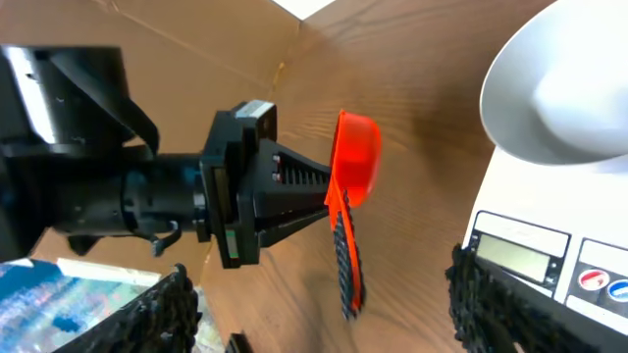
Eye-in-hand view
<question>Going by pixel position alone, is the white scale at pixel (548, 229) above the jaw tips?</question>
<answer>yes</answer>
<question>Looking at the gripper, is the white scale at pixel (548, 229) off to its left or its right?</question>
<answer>right</answer>
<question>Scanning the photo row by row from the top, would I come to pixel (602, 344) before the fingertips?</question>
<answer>no</answer>
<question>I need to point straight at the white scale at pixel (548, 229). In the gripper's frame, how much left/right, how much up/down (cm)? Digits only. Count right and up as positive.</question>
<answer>(16.6, -5.6)</answer>
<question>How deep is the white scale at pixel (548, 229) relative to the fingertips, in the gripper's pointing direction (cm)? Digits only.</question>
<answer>11.5</answer>
